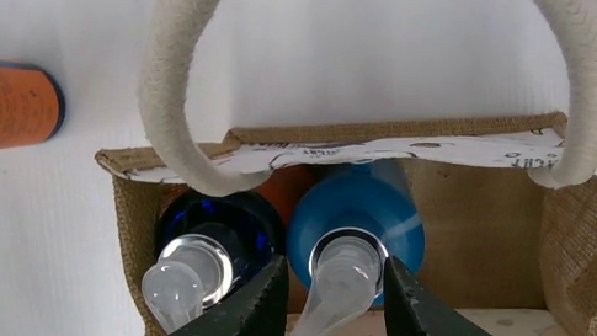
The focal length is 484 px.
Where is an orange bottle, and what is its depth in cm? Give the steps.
Location: (1, 102)
Edges: (8, 63), (8, 147)
Apparent span = 147 − 63 = 84 px
Actual span ≈ 5.0 cm
Distance = focal length × actual span / apparent span = 484 × 5.0 / 84 = 28.8 cm
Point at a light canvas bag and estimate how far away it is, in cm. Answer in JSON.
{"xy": [481, 220], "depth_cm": 32.0}
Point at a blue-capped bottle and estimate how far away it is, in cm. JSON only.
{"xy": [365, 212], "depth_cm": 18.3}
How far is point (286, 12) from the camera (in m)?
0.309
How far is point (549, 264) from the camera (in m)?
0.240
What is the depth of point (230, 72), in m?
0.318
